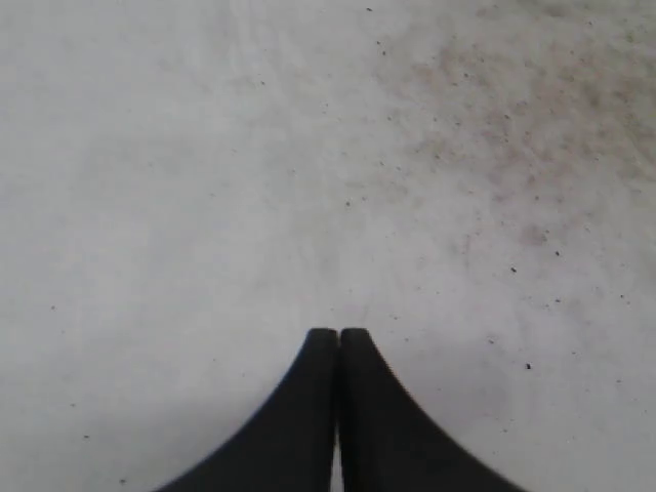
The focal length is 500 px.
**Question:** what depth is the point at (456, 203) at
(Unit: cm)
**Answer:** 21.4 cm

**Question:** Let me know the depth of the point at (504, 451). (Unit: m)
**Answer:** 0.163 m

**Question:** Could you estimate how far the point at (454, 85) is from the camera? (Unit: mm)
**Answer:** 254 mm

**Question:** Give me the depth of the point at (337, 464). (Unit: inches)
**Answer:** 5.8 in

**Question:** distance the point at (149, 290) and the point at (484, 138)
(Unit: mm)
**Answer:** 163 mm

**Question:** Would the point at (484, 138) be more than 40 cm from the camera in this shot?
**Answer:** no

